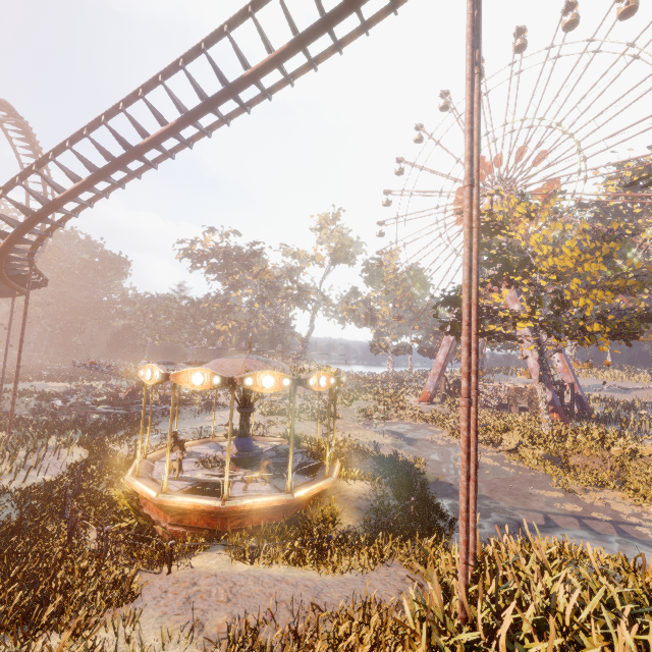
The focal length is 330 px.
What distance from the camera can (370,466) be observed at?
15.9 m

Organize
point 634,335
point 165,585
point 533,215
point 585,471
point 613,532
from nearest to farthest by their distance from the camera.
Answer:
point 165,585, point 613,532, point 585,471, point 634,335, point 533,215

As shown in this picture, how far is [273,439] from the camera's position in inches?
650

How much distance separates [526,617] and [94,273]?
9033 centimetres

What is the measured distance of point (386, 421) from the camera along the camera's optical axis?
32062 mm

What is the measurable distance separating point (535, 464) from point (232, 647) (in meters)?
21.3

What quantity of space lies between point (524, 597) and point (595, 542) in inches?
358

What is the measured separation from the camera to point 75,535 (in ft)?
32.4

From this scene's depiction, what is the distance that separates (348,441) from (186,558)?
12.2 metres

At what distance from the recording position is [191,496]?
9703 mm

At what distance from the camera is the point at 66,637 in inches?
186

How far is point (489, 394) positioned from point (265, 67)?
126 feet

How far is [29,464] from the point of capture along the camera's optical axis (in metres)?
14.7

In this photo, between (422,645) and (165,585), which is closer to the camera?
(422,645)

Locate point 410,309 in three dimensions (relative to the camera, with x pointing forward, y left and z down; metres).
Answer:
(76.31, -19.67, -3.93)

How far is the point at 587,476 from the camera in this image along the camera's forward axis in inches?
718

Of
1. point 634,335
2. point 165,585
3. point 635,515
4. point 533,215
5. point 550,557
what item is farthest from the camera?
point 533,215

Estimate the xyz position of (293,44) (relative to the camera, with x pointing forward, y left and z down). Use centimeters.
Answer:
(949, 93, -820)

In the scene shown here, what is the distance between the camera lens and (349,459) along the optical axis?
54.4 feet

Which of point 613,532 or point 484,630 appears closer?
point 484,630

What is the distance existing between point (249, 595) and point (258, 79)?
13651mm

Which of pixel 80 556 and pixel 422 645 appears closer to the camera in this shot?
pixel 422 645

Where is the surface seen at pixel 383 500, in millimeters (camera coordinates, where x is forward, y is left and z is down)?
(11453, -2022, 6138)
